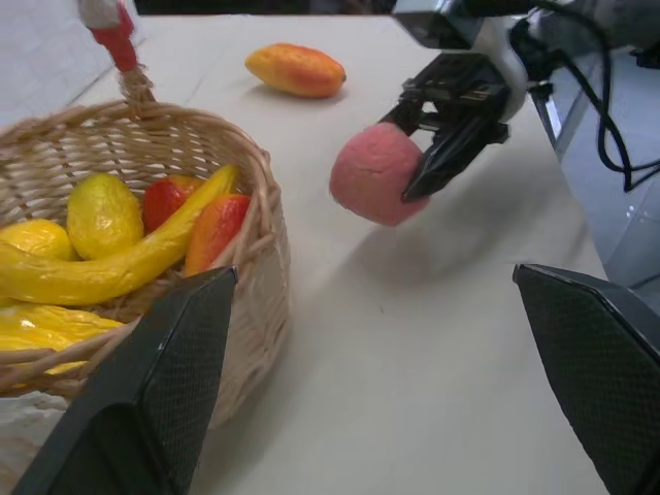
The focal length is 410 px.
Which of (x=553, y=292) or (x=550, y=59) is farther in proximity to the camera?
(x=550, y=59)

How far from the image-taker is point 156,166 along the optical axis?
0.966 ft

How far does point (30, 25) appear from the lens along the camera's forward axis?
43.7 centimetres

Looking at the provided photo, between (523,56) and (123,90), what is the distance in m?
0.258

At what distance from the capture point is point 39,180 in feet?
0.913

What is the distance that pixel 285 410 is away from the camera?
8.72 inches

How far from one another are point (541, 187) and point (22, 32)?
546 millimetres

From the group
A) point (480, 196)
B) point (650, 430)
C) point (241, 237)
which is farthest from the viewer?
point (480, 196)

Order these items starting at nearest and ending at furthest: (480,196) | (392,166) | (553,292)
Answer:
(553,292) < (392,166) < (480,196)

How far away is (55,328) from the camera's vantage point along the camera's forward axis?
207 millimetres

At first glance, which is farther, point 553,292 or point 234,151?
point 234,151

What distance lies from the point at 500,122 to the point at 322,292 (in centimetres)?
16.0

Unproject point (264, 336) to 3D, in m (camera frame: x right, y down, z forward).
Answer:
(-0.031, 0.042, 0.196)

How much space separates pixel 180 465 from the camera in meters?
0.067

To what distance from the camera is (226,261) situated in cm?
15.6

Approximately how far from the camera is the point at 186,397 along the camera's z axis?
0.070 m

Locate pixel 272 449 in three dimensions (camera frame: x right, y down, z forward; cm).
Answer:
(-2.9, 10.3, 20.8)

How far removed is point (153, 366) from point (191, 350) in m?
0.013

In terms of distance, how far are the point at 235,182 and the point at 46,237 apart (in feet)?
0.405

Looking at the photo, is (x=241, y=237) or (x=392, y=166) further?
(x=392, y=166)

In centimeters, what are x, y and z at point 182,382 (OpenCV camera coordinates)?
(-2.5, 2.2, 6.9)

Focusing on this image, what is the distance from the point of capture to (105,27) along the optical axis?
21.5cm

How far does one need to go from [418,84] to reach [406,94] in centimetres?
1.1
